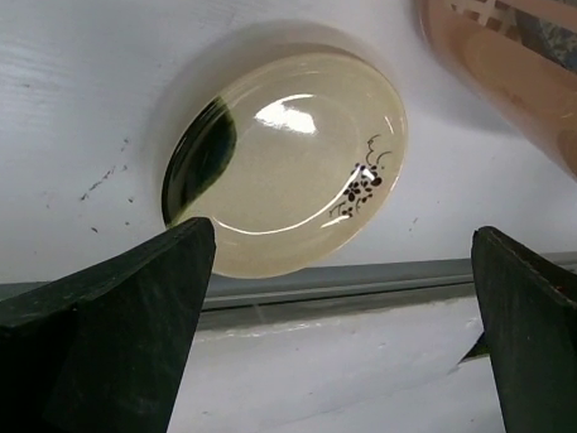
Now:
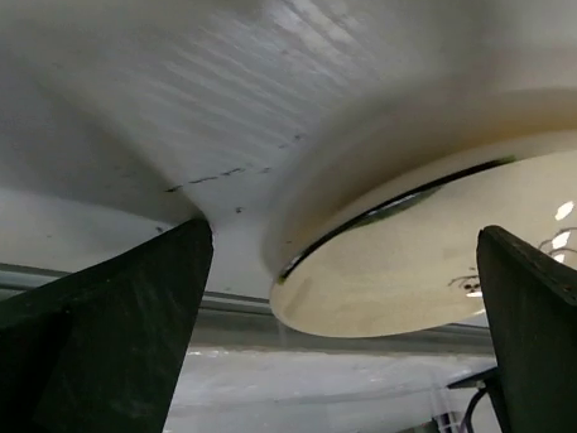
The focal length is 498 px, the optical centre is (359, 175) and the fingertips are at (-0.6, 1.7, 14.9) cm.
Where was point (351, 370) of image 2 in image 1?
[344, 335]
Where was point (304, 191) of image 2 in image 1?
[159, 173]
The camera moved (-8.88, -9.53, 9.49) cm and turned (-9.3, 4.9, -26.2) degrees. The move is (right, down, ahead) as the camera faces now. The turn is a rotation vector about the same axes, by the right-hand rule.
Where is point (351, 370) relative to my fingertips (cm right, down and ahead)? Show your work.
Match in image 1: (344, 335)
Lens distortion: small
With the camera's turn undone = (344, 335) rotated by (9.3, -4.9, 26.2) degrees = (254, 222)
Disparity in y = 222 - 370 = -148 px
Pixels from centre = 222 - 175 = 47 px
Depth = (focal length · move down - pixels from centre · move ahead) / disparity = (498 · (-9.53) - 47 · 9.49) / (-148) = (-4745.94 - 446.03) / (-148) = -5191.97 / (-148) = 35.1 cm
Right of the camera ≈ -0.6 cm
Down from the camera ≈ 13.9 cm
Offset = (right, down, depth) - fingertips = (-0.6, 13.9, 35.1) - (-0.6, 1.7, 14.9) = (0.0, 12.2, 20.2) cm
Between the fingers? no
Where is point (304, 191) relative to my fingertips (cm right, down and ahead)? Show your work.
Match in image 1: (159, 173)
Lens distortion: small
With the camera's turn undone = (159, 173) rotated by (9.3, -4.9, 26.2) degrees = (144, -12)
Disparity in y = -12 - 191 = -203 px
Pixels from centre = -12 - 175 = -187 px
Depth = (focal length · move down - pixels from centre · move ahead) / disparity = (498 · (-9.53) - (-187) · 9.49) / (-203) = (-4745.94 - (-1774.63)) / (-203) = -2971.31 / (-203) = 14.6 cm
Right of the camera = (x - centre x) · depth / focal length = (304 - 359) · 14.6 / 498 = -1.6 cm
Down from the camera = (y - centre y) · depth / focal length = (191 - 175) · 14.6 / 498 = 0.5 cm
Offset = (right, down, depth) - fingertips = (-1.6, 0.5, 14.6) - (-0.6, 1.7, 14.9) = (-1.0, -1.2, -0.3) cm
Between the fingers? maybe
